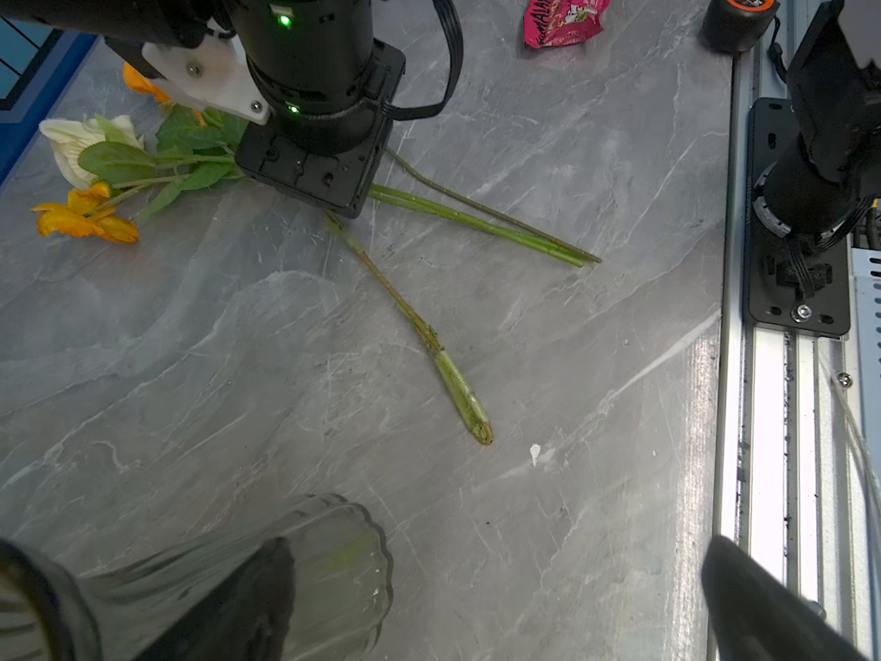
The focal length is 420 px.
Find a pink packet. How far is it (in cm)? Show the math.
Pixel: (562, 12)
Edge pixels: (524, 20), (605, 9)
Apparent size = √((605 − 524)² + (20 − 9)²) = 82 px
Real size ≈ 7.9 cm
Distance = focal length × real size / apparent size = 420 × 7.9 / 82 = 40.5 cm
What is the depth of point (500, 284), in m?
0.348
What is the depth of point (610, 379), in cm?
31.6
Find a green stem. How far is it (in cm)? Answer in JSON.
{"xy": [570, 248], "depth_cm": 34.4}
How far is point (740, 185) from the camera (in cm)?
35.6
